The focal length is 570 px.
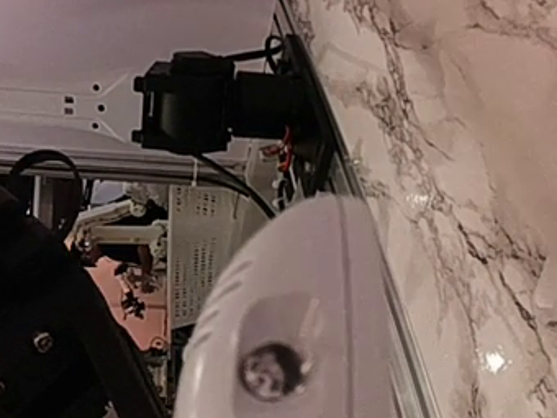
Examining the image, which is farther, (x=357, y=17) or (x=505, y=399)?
(x=357, y=17)

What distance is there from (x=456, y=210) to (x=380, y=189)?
0.307ft

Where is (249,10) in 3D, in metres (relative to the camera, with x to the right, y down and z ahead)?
(-0.034, -0.244, 0.667)

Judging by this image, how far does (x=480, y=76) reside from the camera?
239mm

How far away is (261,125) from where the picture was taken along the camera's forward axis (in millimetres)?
504

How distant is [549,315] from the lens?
18.6cm

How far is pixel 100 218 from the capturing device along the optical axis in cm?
140.4

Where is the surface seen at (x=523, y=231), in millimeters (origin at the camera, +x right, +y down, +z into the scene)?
(96, 11, 209)

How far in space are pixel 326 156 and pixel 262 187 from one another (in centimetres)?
26.2

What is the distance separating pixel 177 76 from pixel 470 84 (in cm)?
27.8

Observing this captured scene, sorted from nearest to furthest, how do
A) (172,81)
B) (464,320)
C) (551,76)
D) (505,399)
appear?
1. (551,76)
2. (505,399)
3. (464,320)
4. (172,81)

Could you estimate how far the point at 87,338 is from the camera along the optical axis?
0.154 metres

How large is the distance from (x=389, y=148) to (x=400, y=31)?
7.1 centimetres

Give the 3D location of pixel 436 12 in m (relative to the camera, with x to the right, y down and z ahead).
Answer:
(0.085, -0.102, 0.279)

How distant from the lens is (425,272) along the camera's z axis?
11.39 inches

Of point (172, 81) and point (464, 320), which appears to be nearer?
point (464, 320)

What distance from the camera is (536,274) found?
0.199m

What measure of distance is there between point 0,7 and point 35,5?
4.6 cm

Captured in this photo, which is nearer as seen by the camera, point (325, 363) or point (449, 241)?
point (325, 363)

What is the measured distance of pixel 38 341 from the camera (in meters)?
0.151

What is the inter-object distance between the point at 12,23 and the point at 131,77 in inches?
11.66

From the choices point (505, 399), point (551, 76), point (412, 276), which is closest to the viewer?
point (551, 76)

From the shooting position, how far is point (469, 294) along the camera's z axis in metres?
0.245
